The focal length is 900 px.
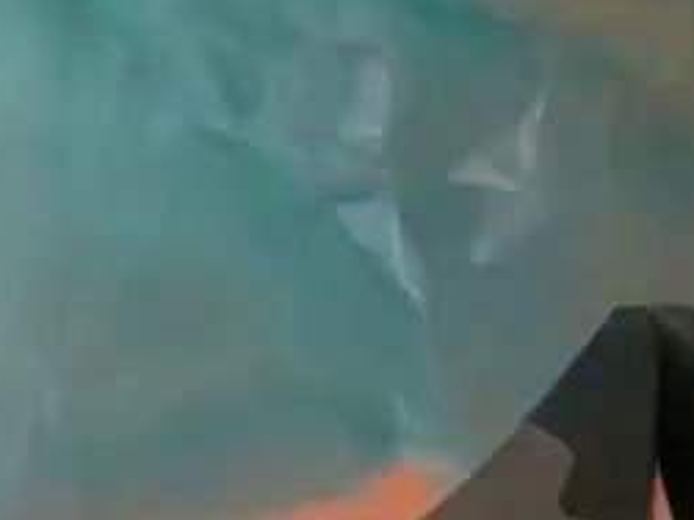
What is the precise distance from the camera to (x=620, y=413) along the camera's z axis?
7.4 cm

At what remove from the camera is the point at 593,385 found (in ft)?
0.263

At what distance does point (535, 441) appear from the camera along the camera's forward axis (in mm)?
71

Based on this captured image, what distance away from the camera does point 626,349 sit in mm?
88

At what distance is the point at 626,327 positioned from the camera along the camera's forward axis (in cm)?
9.4
